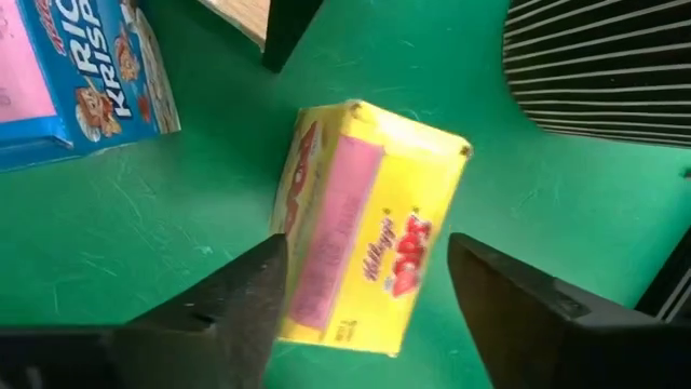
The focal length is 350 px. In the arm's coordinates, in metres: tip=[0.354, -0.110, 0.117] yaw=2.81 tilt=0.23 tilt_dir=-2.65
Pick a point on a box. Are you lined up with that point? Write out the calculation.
Box: at (370, 177)
Spot straight below the gripper: (377, 253)
Error right in the image: about -0.005 m
Error up in the image: about 0.026 m
Image right, in the arm's axes = (cos(yaw), sin(yaw)) = (cos(2.81), sin(2.81)) = (-0.946, 0.326)
Image up, in the arm's axes = (-sin(yaw), cos(yaw)) = (-0.326, -0.946)
Move = error right * image right + error up * image up = -0.005 * (-0.946, 0.326) + 0.026 * (-0.326, -0.946) = (-0.004, -0.026) m
New position = tip + move = (0.354, -0.110) + (-0.004, -0.026) = (0.350, -0.136) m
Length of the move = sqrt((-0.004)^2 + (-0.026)^2) = 0.026 m
Lined up (within 0.02 m)? 0.026 >= 0.02, so no
